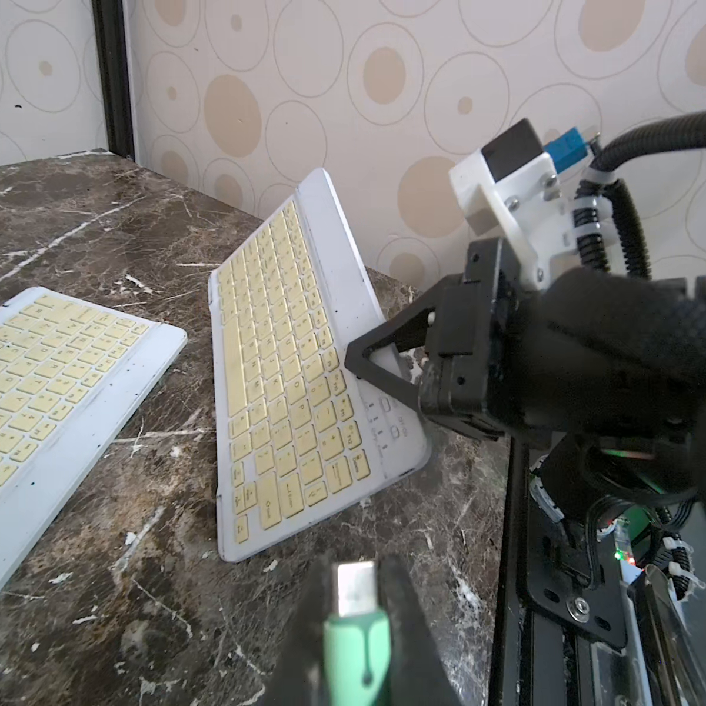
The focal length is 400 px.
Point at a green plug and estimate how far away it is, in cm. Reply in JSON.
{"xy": [356, 626], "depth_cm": 6.8}
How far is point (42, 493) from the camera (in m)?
0.238
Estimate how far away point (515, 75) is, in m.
0.466
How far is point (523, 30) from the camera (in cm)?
44.3
